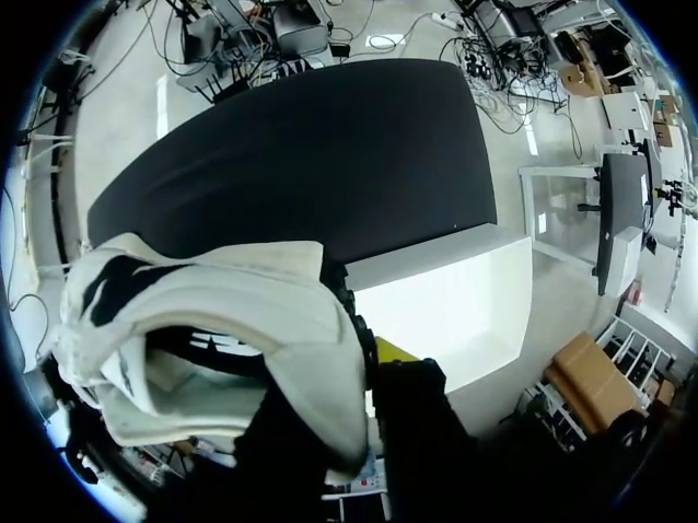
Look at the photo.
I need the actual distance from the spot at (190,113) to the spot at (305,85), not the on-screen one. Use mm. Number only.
1130
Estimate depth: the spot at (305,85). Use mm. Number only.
344
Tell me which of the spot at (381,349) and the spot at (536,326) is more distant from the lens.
spot at (536,326)
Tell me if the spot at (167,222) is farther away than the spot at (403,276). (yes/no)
yes
